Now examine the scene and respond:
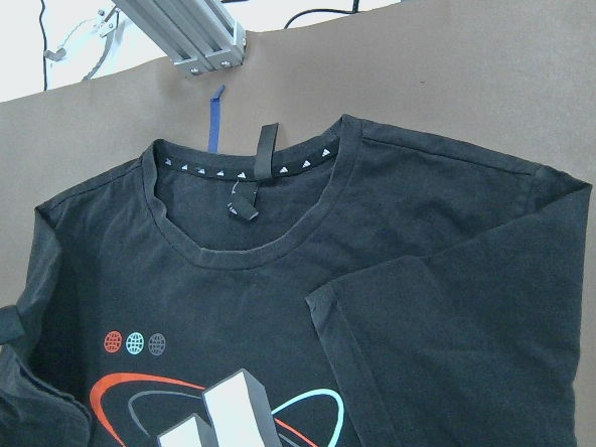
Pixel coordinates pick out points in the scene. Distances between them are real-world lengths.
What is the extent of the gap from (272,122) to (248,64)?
0.07 metres

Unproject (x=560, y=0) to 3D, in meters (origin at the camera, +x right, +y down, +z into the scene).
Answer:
(0.194, -0.165, 0.342)

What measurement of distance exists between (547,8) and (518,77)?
5.9 cm

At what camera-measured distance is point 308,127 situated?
39.0 cm

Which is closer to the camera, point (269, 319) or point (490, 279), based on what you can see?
point (490, 279)

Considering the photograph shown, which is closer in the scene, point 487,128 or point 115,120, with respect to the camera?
point 487,128

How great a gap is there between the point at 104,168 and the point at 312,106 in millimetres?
221

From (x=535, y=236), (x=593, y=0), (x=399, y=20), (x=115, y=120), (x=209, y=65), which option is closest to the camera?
(x=535, y=236)

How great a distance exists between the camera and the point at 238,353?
0.35 m

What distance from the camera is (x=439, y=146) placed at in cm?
34.0

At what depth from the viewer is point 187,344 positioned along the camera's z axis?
37.2 cm

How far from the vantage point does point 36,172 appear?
1.637 ft

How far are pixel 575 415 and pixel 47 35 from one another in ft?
2.73

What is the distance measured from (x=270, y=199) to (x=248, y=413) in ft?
0.54

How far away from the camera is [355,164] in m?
0.36

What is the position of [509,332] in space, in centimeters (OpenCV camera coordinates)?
(13.1, 6.8, 28.8)

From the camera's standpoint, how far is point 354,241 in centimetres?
34.5

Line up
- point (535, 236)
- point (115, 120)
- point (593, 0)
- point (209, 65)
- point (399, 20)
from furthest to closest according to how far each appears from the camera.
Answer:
point (115, 120), point (209, 65), point (399, 20), point (593, 0), point (535, 236)

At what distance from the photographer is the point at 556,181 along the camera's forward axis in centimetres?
30.1

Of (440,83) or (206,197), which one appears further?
(206,197)

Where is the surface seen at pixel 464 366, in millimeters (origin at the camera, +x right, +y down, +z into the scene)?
(101, 87, 281)

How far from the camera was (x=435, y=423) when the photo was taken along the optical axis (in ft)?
0.94

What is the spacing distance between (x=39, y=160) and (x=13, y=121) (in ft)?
0.26
